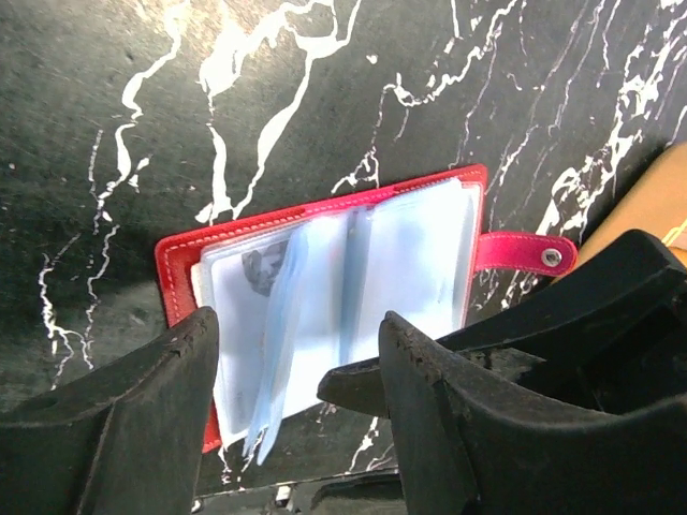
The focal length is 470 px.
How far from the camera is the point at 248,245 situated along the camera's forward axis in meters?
0.166

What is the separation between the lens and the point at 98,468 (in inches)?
2.36

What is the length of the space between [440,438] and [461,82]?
0.525 ft

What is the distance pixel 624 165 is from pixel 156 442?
12.83 inches

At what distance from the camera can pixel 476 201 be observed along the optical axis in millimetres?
222

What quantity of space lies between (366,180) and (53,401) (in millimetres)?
146

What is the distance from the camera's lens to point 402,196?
197 millimetres

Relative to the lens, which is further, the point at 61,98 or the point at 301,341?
the point at 301,341

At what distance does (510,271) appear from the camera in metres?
0.287

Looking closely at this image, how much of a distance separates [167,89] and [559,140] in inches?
8.26

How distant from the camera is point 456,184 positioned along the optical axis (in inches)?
8.37

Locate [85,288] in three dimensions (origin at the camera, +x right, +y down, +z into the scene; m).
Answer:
(-0.084, 0.010, 0.143)

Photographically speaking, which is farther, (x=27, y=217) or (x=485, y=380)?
(x=27, y=217)

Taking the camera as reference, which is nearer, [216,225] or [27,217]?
[27,217]

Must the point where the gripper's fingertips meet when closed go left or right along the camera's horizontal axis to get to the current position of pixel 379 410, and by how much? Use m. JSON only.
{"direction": "right", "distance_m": 0.028}

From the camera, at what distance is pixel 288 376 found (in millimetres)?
201

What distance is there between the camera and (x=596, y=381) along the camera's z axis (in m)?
0.163

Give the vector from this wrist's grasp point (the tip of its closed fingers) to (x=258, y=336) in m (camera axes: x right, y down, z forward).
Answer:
(-0.019, 0.013, 0.036)

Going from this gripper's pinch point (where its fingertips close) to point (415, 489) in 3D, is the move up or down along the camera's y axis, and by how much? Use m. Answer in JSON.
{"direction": "down", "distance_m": 0.032}

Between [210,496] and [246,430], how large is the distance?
4.7cm

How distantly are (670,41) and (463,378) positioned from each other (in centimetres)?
29.0

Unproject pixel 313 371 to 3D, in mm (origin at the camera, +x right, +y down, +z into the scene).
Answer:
(-14, 52, 210)

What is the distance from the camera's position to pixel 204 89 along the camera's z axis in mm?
140

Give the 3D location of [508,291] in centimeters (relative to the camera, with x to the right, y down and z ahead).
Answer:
(10.1, 2.1, 29.5)

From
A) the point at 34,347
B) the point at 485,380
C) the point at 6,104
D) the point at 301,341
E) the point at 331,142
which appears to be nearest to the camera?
the point at 485,380

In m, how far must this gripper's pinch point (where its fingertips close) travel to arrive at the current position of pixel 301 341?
0.053

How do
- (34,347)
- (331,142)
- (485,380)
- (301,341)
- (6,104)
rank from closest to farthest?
(485,380) < (6,104) < (34,347) < (331,142) < (301,341)
